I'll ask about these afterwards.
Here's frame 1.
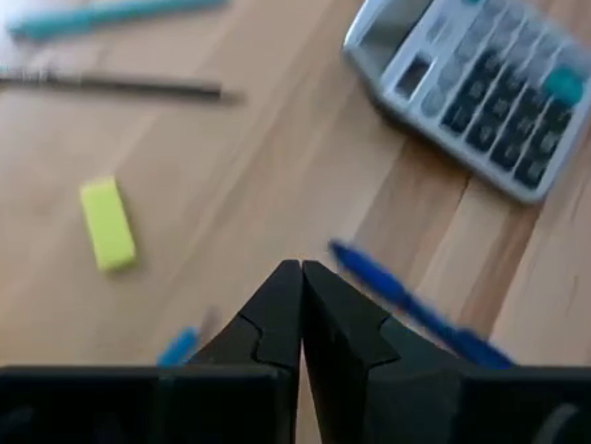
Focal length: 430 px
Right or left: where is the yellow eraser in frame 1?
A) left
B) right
A
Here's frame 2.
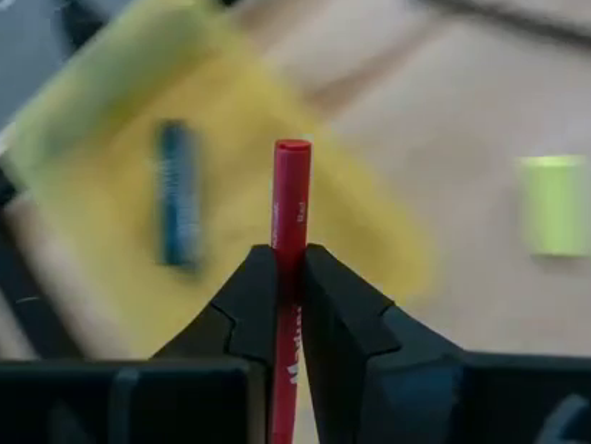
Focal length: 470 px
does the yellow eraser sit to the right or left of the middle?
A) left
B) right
B
